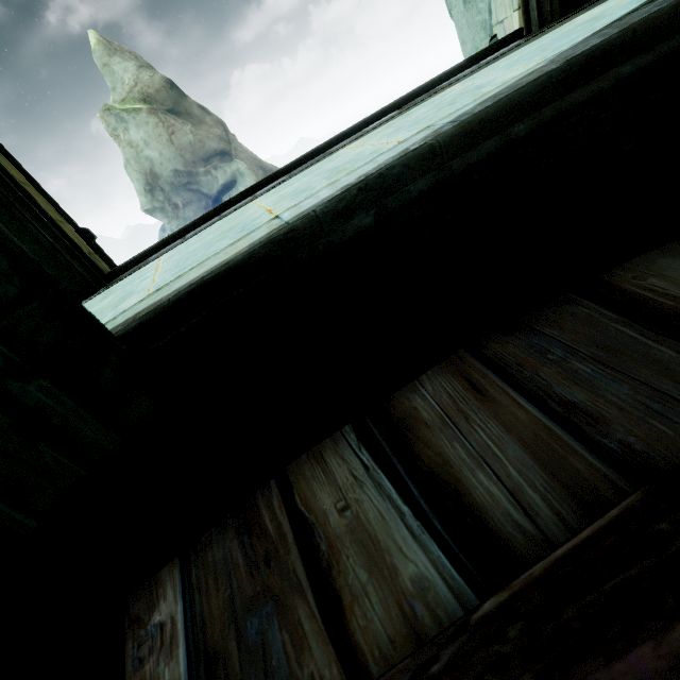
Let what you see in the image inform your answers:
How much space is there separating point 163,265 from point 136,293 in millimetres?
650

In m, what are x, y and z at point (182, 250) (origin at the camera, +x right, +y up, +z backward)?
(-1.23, 0.70, -2.65)

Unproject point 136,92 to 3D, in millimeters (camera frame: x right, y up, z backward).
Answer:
(-21432, 26020, -35812)

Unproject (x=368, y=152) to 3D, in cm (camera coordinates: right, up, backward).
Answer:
(16, 109, -197)

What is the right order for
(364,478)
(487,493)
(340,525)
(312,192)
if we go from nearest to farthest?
(487,493), (340,525), (364,478), (312,192)

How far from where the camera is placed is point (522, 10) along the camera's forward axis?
332 cm

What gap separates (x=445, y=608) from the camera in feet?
2.06

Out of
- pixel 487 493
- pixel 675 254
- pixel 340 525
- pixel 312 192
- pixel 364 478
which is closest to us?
pixel 487 493

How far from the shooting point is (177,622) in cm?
85

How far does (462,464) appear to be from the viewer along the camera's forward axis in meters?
0.83

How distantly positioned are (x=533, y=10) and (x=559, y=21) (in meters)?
0.70

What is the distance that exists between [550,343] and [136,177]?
154 feet

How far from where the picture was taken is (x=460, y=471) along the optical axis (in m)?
0.82

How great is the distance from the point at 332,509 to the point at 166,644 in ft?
1.63

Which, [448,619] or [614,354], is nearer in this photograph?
[448,619]

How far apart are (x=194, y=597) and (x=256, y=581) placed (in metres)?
0.19

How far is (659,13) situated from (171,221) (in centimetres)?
4566

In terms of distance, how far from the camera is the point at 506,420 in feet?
2.84

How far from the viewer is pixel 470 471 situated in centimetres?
81

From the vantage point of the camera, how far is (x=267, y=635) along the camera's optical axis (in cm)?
73

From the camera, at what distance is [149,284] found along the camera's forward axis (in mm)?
1932

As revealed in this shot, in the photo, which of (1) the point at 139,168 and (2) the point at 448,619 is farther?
(1) the point at 139,168

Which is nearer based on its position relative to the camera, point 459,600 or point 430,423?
point 459,600
